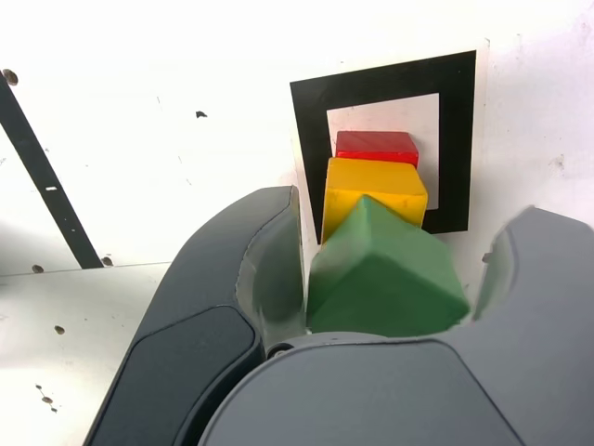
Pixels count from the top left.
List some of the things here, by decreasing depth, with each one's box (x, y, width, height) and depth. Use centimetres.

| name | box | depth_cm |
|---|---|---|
| red block | [336, 131, 83, 37] | 18.1 |
| yellow block | [322, 158, 106, 85] | 15.0 |

